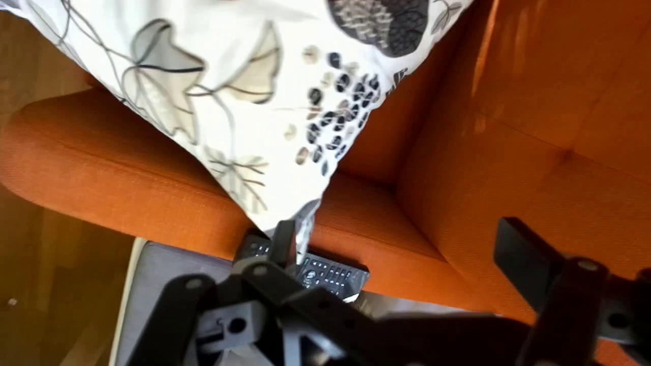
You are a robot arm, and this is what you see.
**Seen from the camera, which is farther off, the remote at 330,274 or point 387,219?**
Point 387,219 lies farther out.

